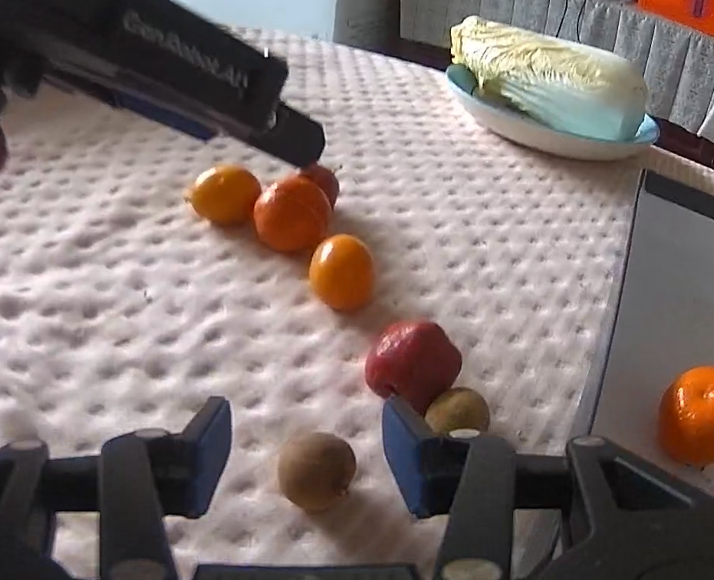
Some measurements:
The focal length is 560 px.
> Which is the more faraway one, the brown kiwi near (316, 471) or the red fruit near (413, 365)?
the red fruit
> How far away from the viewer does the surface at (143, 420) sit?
roughly 19.4 cm
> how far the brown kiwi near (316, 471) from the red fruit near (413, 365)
roughly 5.5 cm
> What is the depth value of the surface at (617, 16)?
roughly 143.2 cm
